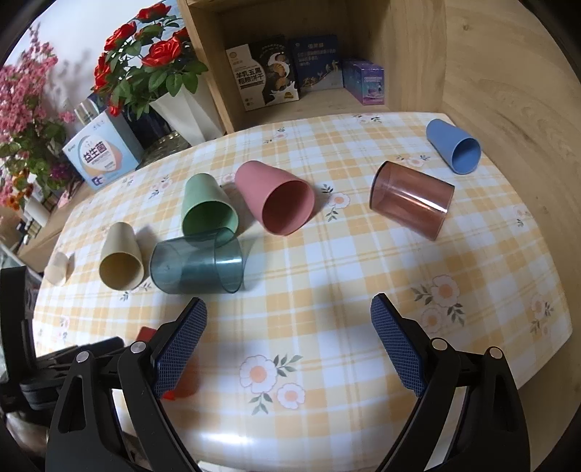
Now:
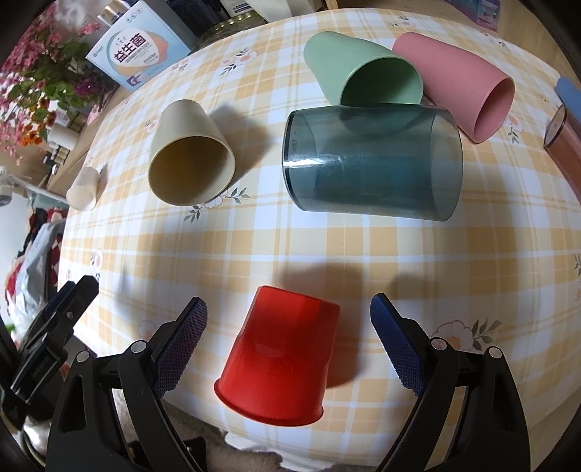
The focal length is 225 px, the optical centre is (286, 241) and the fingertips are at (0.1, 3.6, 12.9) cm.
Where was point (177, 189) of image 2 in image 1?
[115, 280]
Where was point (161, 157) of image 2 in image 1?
[106, 261]
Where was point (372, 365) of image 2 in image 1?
[204, 382]
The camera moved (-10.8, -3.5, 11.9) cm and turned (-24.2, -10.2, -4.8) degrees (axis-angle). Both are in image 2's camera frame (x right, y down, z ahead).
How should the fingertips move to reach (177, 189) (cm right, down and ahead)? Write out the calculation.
Match in image 1: (115, 280)
Lens distortion: too large to triangulate
Depth by eye ≈ 18.1 cm
Right of the camera ≈ -9.8 cm
Down from the camera ≈ -4.7 cm
Offset = (right, down, depth) - fingertips = (-9.8, -4.7, 18.1) - (0.1, 3.6, 12.9) = (-9.9, -8.3, 5.2) cm
Between the fingers? no
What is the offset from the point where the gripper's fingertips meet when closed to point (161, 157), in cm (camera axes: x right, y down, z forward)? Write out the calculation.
Match in image 1: (106, 261)
Lens distortion: too large to triangulate
Depth by eye ≈ 16.1 cm
Right of the camera ≈ -10.7 cm
Down from the camera ≈ -7.2 cm
Offset = (right, down, depth) - fingertips = (-10.7, -7.2, 16.1) - (0.1, 3.6, 12.9) = (-10.8, -10.8, 3.2) cm
Between the fingers? no
